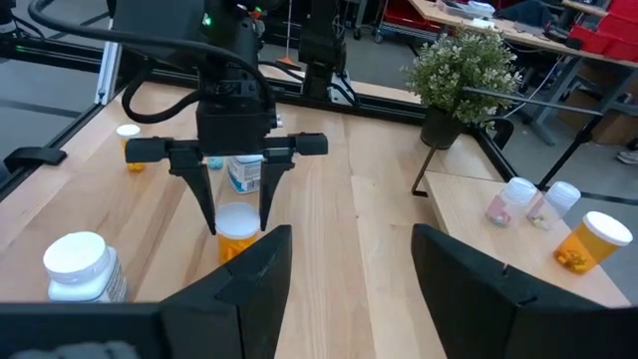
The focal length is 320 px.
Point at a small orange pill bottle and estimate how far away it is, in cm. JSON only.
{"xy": [601, 234], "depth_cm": 34.4}
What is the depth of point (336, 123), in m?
0.65
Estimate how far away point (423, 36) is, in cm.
381.3
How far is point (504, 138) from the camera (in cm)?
72.4
